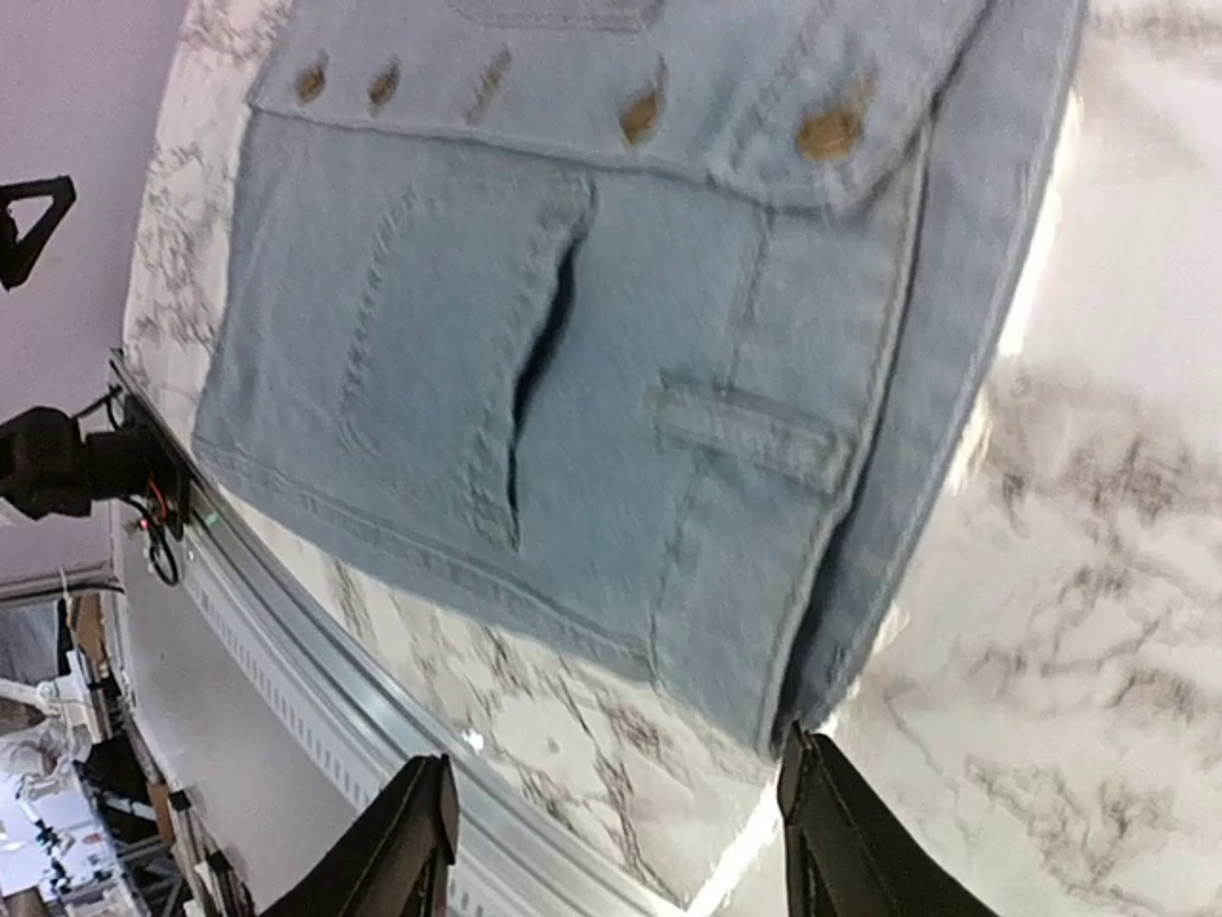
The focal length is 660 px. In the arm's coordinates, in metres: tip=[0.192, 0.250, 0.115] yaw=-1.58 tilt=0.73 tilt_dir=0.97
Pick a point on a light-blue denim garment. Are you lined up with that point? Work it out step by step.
Light-blue denim garment: pixel (596, 276)
Where the gripper would land if lowered vertically: (777, 647)
Offset right in the image ~ -0.063 m
Offset up in the image ~ 0.097 m
Image right, in the arm's axes = (cos(yaw), sin(yaw)) = (cos(-1.58), sin(-1.58)) = (-0.009, -1.000)
Image up, in the arm's axes = (-sin(yaw), cos(yaw)) = (1.000, -0.009)
Move = offset right * image right + offset up * image up = -0.063 * (-0.009, -1.000) + 0.097 * (1.000, -0.009) = (0.098, 0.062) m
New position = tip + move = (0.192, 0.250) + (0.098, 0.062) = (0.290, 0.312) m
Distance to move = sqrt(0.098**2 + 0.062**2) = 0.116 m
Lined up (within 0.02 m)? 0.116 >= 0.02, so no
